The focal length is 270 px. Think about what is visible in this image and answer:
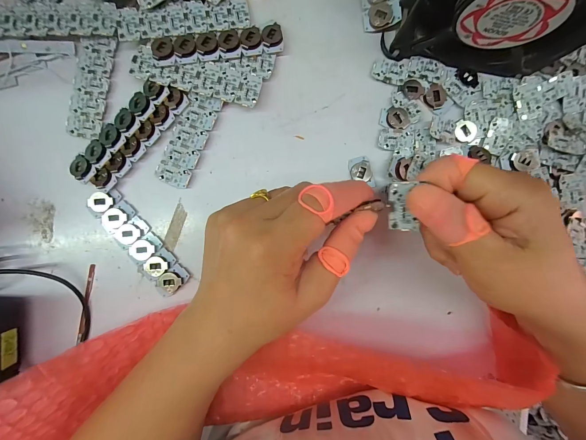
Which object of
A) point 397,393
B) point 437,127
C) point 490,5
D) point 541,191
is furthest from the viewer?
point 437,127

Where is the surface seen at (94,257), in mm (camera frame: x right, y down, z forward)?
(-173, 33, 238)

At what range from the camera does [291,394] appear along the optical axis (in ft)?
0.763

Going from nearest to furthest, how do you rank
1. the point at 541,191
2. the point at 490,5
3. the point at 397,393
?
the point at 541,191, the point at 490,5, the point at 397,393

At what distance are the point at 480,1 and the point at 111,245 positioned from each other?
322 mm

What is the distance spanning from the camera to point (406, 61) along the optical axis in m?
0.233

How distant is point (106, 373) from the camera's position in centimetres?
20.3

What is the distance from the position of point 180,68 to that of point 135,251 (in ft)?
0.517

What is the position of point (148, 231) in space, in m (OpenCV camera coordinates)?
(-0.125, 0.010, 0.237)

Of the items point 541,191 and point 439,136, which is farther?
point 439,136

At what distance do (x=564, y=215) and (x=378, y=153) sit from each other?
0.537 feet

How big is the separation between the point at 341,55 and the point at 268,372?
0.920 ft

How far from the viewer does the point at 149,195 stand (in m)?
0.238

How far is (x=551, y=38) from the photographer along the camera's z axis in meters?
0.196

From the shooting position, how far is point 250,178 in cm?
23.9

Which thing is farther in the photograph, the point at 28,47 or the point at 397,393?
the point at 28,47

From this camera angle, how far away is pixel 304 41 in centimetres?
23.7

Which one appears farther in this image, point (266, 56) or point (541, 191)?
point (266, 56)

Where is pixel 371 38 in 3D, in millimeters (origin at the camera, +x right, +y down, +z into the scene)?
(67, -155, 233)

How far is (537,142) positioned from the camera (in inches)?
9.09

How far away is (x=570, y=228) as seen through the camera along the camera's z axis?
225 mm

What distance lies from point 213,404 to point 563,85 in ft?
1.287

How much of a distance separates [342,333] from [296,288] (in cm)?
10.2
